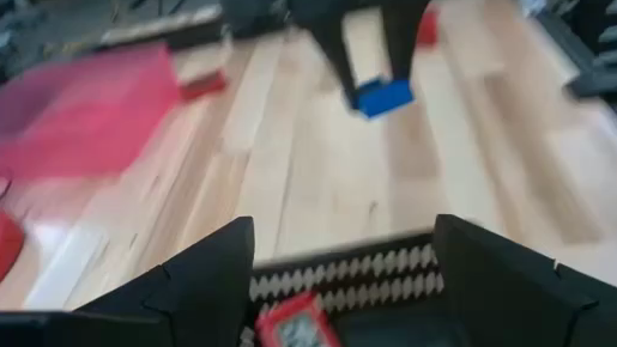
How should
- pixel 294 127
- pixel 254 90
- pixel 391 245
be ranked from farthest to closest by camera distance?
pixel 254 90 > pixel 294 127 > pixel 391 245

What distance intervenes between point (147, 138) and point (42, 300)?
0.21m

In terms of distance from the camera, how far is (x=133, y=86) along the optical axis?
0.45m

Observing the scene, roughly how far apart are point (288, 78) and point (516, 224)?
1.080ft

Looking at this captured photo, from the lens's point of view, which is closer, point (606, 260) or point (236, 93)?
point (606, 260)

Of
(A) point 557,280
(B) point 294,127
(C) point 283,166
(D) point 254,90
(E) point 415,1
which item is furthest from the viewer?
(D) point 254,90

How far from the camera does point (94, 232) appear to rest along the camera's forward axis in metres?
0.38

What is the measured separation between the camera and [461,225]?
9.5cm

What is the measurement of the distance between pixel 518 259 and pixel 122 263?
0.34 meters

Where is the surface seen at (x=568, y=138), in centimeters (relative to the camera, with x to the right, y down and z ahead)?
(21.2, -2.9, 31.0)

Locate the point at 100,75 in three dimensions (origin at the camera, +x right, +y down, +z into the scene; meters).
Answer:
(-0.307, -0.144, 0.568)

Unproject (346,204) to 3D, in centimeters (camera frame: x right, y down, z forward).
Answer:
(3.2, 2.5, 32.2)

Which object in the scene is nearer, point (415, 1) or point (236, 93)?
point (415, 1)

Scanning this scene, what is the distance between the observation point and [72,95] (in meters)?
0.60

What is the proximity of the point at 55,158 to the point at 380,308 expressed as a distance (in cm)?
39.7

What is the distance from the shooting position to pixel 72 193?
17.15 inches

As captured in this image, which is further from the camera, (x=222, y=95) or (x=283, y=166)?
(x=222, y=95)

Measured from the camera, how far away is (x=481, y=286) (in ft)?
0.27

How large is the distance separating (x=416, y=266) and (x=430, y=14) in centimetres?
36.4

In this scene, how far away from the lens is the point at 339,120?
40.7cm

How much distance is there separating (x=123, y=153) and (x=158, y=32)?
0.38 m

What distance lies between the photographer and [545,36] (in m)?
0.42

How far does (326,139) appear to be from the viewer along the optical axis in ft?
1.28
